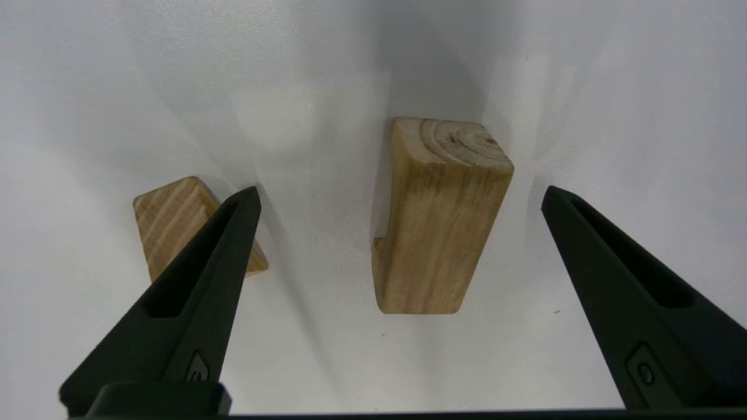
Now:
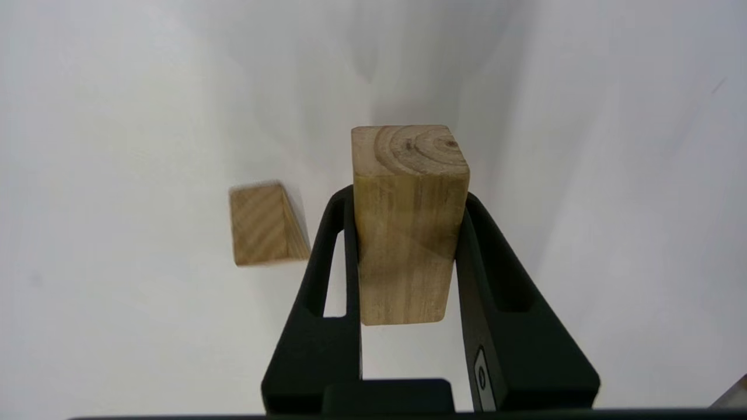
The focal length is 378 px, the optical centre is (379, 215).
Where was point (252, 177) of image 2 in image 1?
[159, 174]
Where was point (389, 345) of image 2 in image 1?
[394, 351]
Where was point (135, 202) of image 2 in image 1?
[17, 237]
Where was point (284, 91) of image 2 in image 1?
[159, 40]
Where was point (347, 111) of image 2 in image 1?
[257, 54]
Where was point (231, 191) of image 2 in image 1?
[136, 202]
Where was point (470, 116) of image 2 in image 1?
[431, 29]
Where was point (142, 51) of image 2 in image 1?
out of view
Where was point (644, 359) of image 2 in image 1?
hidden
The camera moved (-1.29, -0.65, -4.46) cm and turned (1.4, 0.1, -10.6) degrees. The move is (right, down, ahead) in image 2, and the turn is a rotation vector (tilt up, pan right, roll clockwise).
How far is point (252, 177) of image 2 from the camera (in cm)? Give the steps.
In image 1: (159, 174)
Lens distortion: small
With the camera's turn undone = (159, 174) rotated by (-1.4, -0.1, 10.6) degrees = (169, 144)
Parallax in x = 169 - 252 = -83 px
Pixels from centre = 169 - 379 = -210 px
Depth = (focal length * move right - pixels from centre * move ahead) / parallax = (378 * (-1.29) - (-210) * (-4.46)) / (-83) = (-487.62 - 936.6) / (-83) = -1424.22 / (-83) = 17.2 cm
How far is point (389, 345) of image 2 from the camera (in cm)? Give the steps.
In image 1: (394, 351)
Lens distortion: small
With the camera's turn undone = (394, 351) rotated by (-1.4, -0.1, 10.6) degrees = (367, 362)
Parallax in x = 367 - 389 = -22 px
Pixels from centre = 367 - 379 = -12 px
Depth = (focal length * move right - pixels from centre * move ahead) / parallax = (378 * (-1.29) - (-12) * (-4.46)) / (-22) = (-487.62 - 53.52) / (-22) = -541.14 / (-22) = 24.6 cm
